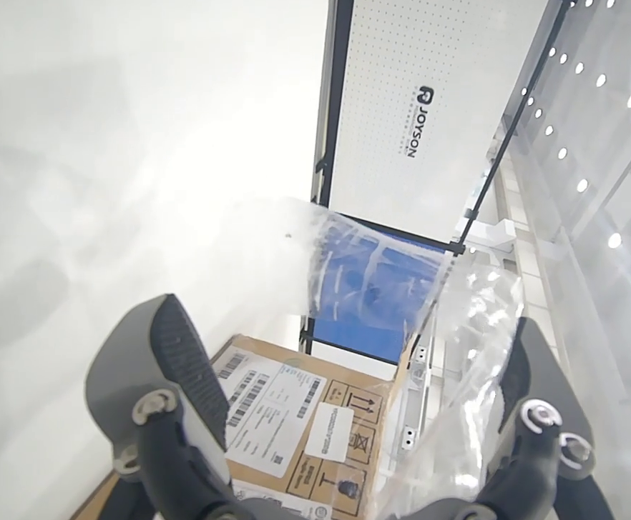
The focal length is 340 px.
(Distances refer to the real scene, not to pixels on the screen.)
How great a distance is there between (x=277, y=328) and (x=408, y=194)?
6.684 feet

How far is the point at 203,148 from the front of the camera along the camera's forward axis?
0.220 m

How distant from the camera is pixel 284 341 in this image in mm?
532

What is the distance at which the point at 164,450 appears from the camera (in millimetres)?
63

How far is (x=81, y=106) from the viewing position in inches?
5.56

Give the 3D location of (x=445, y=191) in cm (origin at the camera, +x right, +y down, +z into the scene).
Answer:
(84.8, -45.3, 222.0)

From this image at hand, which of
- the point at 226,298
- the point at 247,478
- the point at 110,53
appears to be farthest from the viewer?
the point at 226,298

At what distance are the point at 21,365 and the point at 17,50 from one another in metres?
0.112

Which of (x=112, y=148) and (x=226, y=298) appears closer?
(x=112, y=148)

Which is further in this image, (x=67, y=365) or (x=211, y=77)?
(x=211, y=77)

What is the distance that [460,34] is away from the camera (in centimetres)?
176.8

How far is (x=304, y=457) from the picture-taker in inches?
8.87

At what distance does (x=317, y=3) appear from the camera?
1.031 ft

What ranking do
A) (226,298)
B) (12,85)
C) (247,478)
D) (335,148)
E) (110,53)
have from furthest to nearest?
(335,148) → (226,298) → (247,478) → (110,53) → (12,85)

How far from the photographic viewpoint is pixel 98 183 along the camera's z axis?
0.157 meters

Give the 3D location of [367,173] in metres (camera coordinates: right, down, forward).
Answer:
(0.352, -0.578, 2.345)

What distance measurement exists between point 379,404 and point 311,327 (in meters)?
3.173

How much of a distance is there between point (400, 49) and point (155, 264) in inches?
83.29

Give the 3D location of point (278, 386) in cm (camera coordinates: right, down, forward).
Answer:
(-3.1, 10.6, 27.9)

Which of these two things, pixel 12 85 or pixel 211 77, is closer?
pixel 12 85

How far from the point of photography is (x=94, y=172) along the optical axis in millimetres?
154

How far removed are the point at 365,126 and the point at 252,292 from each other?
2062 mm
